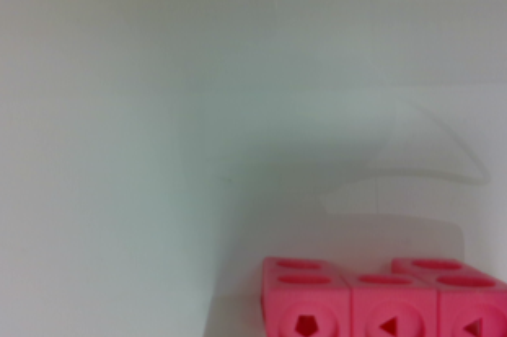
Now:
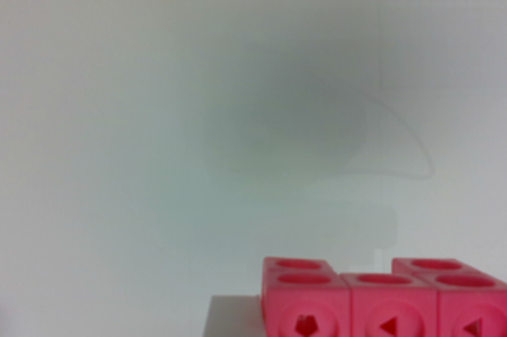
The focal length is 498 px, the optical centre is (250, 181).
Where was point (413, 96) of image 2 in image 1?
[472, 76]
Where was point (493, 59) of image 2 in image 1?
out of view
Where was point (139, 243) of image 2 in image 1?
[104, 279]
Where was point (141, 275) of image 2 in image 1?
[107, 324]
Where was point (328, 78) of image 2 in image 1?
[358, 53]
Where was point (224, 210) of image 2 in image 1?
[219, 233]
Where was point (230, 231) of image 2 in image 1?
[229, 261]
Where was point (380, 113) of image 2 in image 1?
[429, 98]
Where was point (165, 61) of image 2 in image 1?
[137, 30]
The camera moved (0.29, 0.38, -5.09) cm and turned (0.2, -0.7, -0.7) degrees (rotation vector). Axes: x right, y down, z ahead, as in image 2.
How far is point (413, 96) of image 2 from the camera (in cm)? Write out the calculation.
Match in image 1: (472, 76)
Lens distortion: small
Corrected for the turn = (472, 76) rotated by (-0.2, 0.7, 0.7) degrees = (480, 80)
Parallax in x = 480 - 413 = 67 px
Pixels from centre = 480 - 250 = 230 px
Depth = (focal length * move right - pixels from centre * move ahead) / parallax = (498 * 0.29 - 230 * (-5.09)) / 67 = (144.42 - (-1170.7)) / 67 = 1315.12 / 67 = 19.6 cm
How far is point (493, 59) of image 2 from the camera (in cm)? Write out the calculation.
Match in image 1: out of view, so can't triangulate
Estimated depth ~ 19.8 cm
